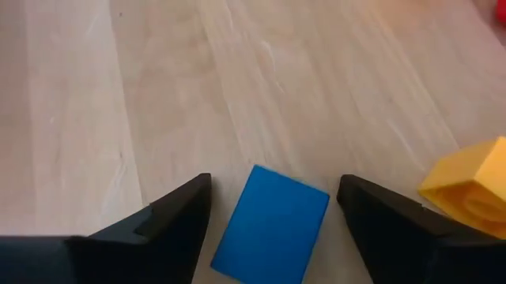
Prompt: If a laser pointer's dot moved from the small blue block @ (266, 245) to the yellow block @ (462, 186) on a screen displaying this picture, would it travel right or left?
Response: Right.

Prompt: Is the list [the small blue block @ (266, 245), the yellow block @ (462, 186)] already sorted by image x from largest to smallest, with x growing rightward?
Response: No.

